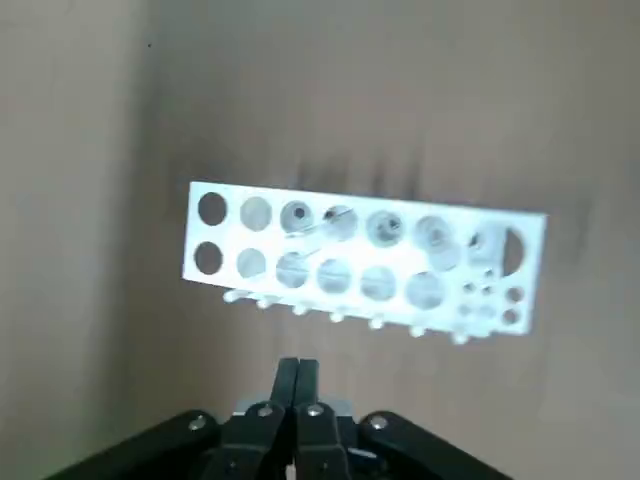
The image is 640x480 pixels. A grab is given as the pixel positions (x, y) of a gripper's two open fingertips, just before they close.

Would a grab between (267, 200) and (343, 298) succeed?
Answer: No

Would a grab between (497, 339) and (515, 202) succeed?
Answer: No

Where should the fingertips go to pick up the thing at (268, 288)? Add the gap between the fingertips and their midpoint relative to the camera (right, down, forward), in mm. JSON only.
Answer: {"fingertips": [[342, 315], [356, 187]], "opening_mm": 90, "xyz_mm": [20, 7, 271]}

